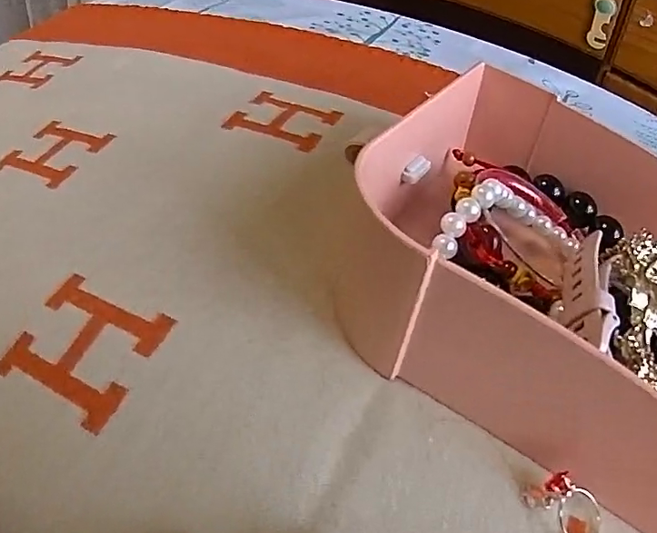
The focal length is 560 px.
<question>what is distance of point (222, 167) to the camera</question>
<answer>It's roughly 22.5 cm from the lens.</answer>
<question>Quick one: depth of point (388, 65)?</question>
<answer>Roughly 31.3 cm from the viewpoint.</answer>
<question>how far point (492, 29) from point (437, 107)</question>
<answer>The distance is about 78.8 cm.</answer>
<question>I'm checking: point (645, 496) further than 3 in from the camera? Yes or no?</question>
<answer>Yes.</answer>
